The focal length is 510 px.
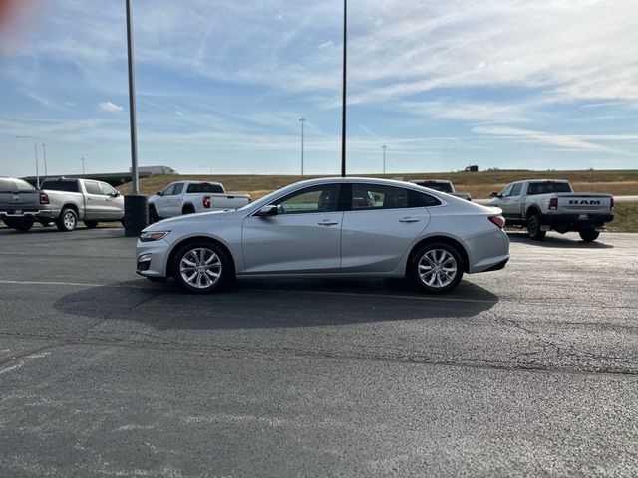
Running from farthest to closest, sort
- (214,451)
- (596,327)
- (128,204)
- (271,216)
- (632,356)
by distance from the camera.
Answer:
(128,204) > (271,216) > (596,327) > (632,356) > (214,451)

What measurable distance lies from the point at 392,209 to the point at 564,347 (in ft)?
9.97

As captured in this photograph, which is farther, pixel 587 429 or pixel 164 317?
pixel 164 317

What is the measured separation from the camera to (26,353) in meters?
4.50

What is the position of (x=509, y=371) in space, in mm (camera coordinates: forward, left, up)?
(4152, -1567, -1092)

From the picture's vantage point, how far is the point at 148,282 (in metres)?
7.91

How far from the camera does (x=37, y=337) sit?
4984 millimetres

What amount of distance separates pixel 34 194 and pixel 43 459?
638 inches

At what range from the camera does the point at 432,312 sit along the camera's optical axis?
609 cm

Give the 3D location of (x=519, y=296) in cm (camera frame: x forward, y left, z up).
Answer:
(701, -278, -79)

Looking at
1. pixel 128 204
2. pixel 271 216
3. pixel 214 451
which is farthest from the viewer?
pixel 128 204

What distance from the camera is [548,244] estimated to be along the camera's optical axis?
1405 cm

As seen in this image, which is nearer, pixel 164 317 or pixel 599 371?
pixel 599 371

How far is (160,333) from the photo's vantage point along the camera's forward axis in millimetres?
5172

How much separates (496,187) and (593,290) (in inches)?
2445

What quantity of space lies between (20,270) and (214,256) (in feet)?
14.1

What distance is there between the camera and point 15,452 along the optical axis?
287 centimetres

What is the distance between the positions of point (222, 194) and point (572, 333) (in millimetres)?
13502

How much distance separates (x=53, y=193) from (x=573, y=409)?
57.4 feet

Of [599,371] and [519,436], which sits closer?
[519,436]

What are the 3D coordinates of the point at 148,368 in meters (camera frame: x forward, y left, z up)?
(4.17, 1.41, -1.07)

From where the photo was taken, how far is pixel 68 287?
24.3ft

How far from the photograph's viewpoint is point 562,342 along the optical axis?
4.93 meters
